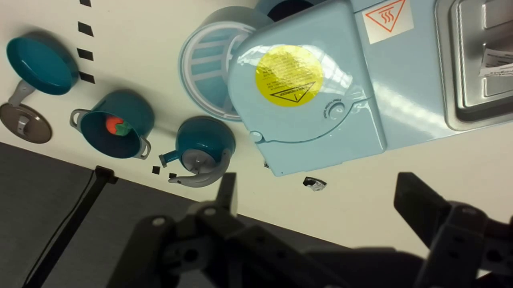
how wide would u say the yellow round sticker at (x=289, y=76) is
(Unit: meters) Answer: 0.065
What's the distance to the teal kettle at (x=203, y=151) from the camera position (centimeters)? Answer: 55.9
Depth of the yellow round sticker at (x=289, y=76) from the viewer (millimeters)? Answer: 281
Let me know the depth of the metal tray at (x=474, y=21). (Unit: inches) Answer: 9.5
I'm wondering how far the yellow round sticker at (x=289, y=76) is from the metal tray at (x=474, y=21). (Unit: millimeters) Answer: 157
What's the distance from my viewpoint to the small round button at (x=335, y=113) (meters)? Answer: 0.300
